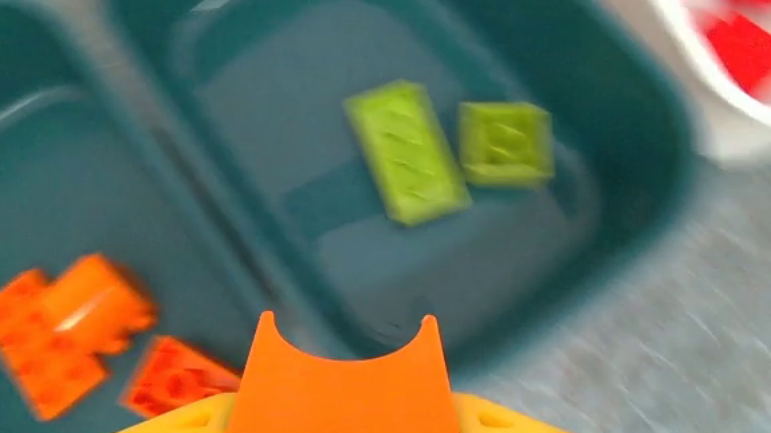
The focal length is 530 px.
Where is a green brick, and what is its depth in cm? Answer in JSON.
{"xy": [409, 154], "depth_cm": 24.9}
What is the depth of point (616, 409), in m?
0.23
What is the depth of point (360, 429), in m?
0.07
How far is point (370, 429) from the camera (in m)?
0.07
